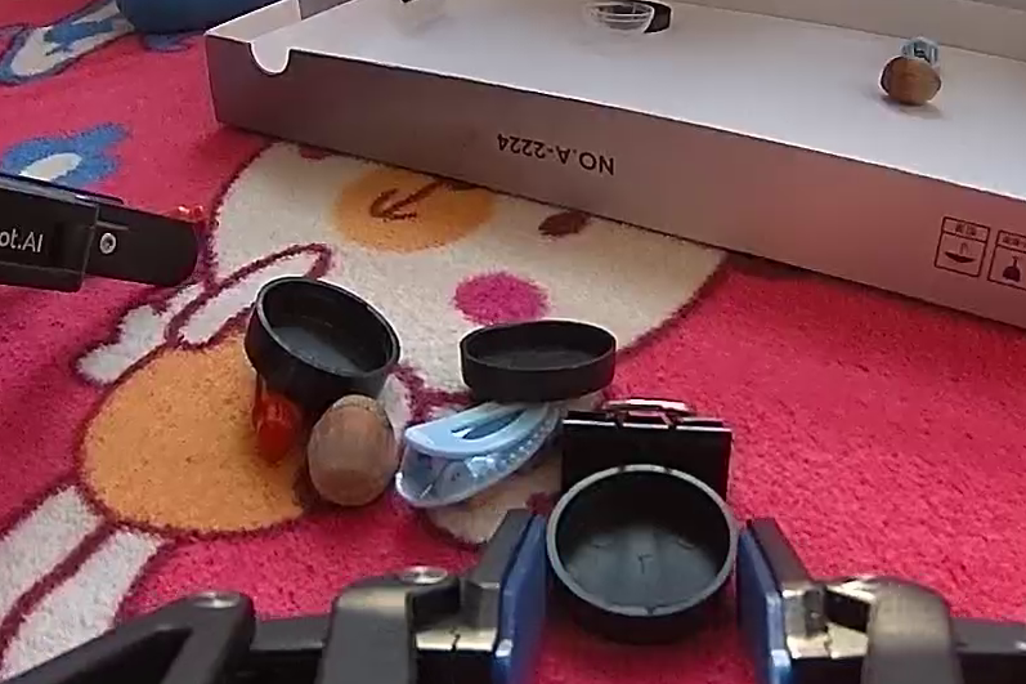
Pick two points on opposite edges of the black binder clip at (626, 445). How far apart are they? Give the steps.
Real span ≈ 3.4 cm
Edges: (554, 441), (731, 452)
Apparent span = √((731 − 554)² + (452 − 441)²) = 177 px
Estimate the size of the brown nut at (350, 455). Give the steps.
Real span ≈ 2.2 cm
Edges: (342, 507), (361, 396)
Apparent span = √((361 − 342)² + (507 − 396)²) = 113 px
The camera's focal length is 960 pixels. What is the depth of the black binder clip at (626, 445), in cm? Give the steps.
Distance = focal length × real span / apparent span = 960 × 3.4 / 177 = 18.4 cm
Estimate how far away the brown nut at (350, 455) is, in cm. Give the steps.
Distance = focal length × real span / apparent span = 960 × 2.2 / 113 = 18.7 cm
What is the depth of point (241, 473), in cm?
18.4
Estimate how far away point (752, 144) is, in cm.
23.8
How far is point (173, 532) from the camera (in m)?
0.169
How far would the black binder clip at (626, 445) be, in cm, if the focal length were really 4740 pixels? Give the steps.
Distance = focal length × real span / apparent span = 4740 × 3.4 / 177 = 91.1 cm
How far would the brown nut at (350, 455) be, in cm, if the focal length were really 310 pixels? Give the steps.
Distance = focal length × real span / apparent span = 310 × 2.2 / 113 = 6.0 cm
